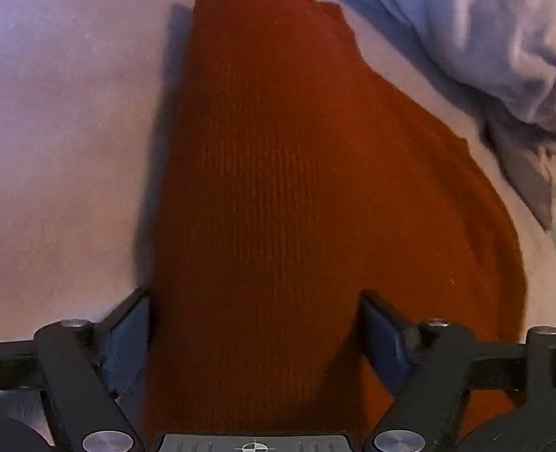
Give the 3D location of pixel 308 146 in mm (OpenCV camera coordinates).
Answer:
(10, -25, 157)

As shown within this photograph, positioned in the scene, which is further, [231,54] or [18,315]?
[231,54]

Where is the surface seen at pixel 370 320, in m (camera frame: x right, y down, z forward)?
(0.025, 0.026, 0.133)

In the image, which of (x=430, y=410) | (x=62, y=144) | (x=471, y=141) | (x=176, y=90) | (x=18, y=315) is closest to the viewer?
(x=430, y=410)

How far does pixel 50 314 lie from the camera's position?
127 millimetres

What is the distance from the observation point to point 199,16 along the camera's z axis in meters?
0.179

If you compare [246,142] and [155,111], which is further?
[155,111]

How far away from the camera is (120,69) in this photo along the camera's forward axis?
0.175 m

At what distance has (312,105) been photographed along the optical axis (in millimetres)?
159

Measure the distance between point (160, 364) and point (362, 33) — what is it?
292 mm

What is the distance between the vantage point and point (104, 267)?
0.146 meters

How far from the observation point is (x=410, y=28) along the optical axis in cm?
39.2

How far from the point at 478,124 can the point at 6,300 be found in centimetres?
43.4

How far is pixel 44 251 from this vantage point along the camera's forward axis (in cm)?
13.3

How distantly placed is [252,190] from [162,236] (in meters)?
0.032

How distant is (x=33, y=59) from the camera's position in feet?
0.486

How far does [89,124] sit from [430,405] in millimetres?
138

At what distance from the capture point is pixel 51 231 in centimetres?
13.7

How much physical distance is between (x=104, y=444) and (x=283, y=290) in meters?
0.080

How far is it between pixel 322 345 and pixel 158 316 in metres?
0.048

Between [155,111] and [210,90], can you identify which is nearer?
[210,90]

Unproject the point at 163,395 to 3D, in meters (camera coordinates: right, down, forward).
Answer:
(-0.031, 0.047, 0.128)

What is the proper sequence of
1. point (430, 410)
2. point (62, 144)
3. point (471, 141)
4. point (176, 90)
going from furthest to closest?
point (471, 141), point (176, 90), point (62, 144), point (430, 410)
